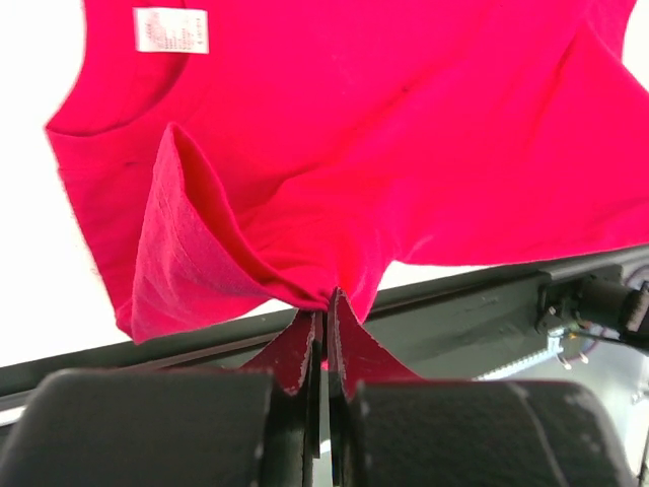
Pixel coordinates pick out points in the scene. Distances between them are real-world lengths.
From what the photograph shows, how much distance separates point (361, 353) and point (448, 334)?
391mm

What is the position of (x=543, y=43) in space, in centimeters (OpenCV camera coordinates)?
(20.5, -19.4, 37.8)

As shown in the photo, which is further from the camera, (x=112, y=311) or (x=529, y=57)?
(x=529, y=57)

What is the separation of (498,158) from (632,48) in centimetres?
30.5

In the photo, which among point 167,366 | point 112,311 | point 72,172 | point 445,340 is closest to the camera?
point 72,172

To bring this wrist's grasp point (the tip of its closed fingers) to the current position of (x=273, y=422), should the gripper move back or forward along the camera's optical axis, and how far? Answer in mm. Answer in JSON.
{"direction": "back", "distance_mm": 111}

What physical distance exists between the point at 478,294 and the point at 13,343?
1.403ft

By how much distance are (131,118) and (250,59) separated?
0.090m

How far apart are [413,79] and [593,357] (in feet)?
1.850

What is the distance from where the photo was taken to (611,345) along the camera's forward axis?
0.660 meters

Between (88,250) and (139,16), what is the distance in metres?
0.149

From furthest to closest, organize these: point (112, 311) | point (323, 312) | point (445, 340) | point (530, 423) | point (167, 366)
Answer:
1. point (445, 340)
2. point (167, 366)
3. point (112, 311)
4. point (323, 312)
5. point (530, 423)

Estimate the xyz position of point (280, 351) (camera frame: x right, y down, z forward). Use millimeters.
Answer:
(-11, 23, 86)

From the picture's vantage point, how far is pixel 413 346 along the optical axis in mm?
422

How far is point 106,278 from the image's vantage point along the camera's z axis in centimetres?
26.4

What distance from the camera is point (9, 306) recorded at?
243 millimetres

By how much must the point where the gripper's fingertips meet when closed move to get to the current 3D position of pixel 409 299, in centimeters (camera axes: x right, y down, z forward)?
(8.4, 3.8, 26.3)

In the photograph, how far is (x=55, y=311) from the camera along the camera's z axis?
0.256 metres

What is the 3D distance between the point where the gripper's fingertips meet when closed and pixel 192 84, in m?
0.191

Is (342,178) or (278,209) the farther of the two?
(342,178)

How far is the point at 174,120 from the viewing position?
264mm

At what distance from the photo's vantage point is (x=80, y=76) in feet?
0.763

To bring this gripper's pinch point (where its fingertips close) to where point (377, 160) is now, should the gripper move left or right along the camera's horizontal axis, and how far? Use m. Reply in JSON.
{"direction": "right", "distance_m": 0.042}

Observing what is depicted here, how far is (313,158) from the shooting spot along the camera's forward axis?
1.041 feet

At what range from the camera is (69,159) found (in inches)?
9.44

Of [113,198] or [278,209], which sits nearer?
[113,198]

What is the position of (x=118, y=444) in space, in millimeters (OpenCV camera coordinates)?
(-16, 15, 30)
